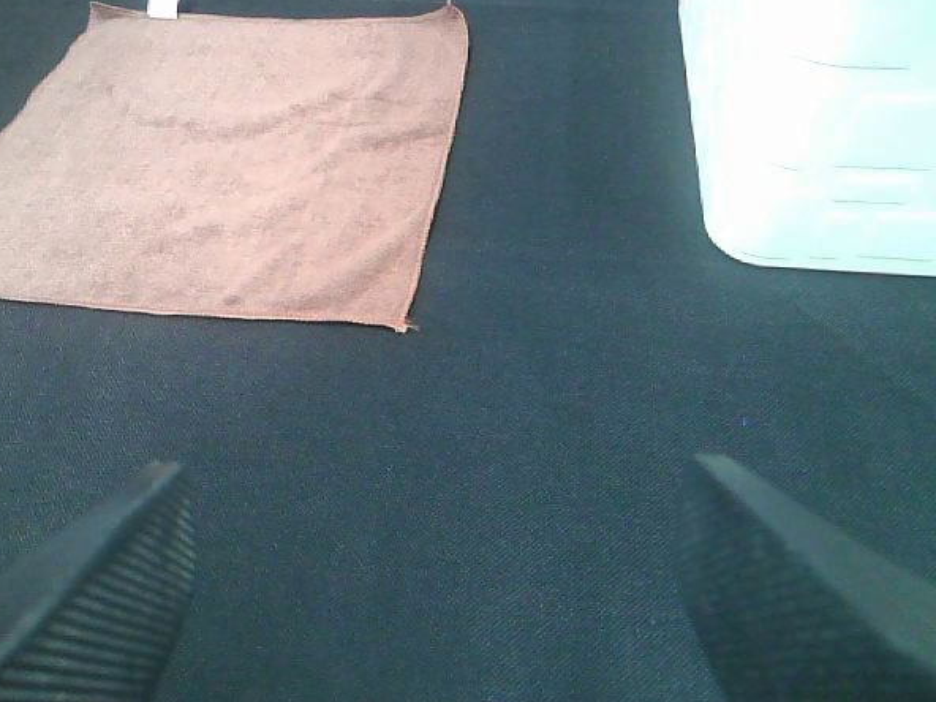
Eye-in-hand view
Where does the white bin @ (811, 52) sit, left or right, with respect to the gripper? right
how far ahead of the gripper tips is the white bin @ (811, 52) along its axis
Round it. 0.27 meters
